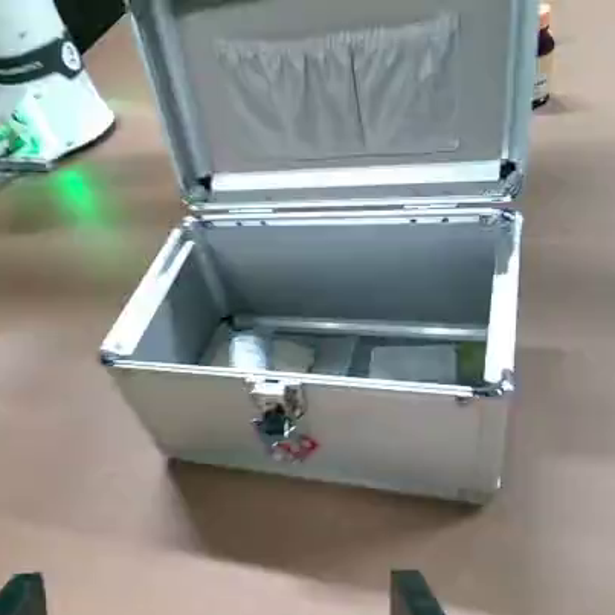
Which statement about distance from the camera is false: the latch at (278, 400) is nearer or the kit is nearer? The kit is nearer
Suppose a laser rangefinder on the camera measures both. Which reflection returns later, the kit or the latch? The kit
